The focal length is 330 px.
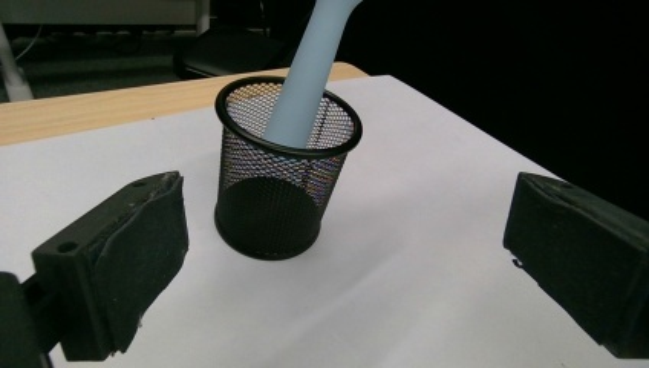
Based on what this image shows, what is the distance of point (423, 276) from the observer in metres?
0.26

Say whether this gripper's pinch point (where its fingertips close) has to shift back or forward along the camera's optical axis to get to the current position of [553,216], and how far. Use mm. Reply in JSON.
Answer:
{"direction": "back", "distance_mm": 36}

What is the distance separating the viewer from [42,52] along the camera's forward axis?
1500 mm

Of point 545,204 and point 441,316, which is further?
point 441,316

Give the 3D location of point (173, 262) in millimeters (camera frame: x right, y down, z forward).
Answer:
(-38, 20, 83)

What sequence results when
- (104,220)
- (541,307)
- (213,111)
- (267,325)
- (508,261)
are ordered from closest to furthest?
(104,220), (267,325), (541,307), (508,261), (213,111)

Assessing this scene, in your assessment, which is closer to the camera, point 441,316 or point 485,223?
point 441,316

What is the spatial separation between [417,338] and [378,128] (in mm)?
265

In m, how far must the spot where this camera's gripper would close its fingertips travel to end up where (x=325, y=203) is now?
0.12

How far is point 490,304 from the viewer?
25.6cm

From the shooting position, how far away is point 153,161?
281mm

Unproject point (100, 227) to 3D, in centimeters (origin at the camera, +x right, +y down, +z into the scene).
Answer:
(-4.1, 0.8, 6.1)

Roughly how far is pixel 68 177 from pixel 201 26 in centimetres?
157.8

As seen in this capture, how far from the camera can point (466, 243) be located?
0.30 m

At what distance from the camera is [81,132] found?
0.938 ft

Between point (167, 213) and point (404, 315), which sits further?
point (404, 315)

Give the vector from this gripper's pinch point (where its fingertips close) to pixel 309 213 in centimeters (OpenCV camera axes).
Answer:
(-1.9, 1.8, 11.0)

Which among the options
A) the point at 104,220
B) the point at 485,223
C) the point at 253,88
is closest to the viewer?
the point at 104,220

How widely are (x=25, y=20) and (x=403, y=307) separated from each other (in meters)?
1.65

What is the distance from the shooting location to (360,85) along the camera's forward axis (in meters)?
0.51

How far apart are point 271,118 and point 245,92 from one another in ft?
0.10

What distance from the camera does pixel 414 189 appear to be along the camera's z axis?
34.2 centimetres

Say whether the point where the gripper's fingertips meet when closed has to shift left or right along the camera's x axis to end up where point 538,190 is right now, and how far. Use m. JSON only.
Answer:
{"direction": "right", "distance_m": 0.043}

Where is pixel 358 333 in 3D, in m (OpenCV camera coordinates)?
(0.022, 0.096, 0.212)

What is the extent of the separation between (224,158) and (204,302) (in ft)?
0.29

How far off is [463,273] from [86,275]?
0.893 feet

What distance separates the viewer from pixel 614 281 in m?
0.06
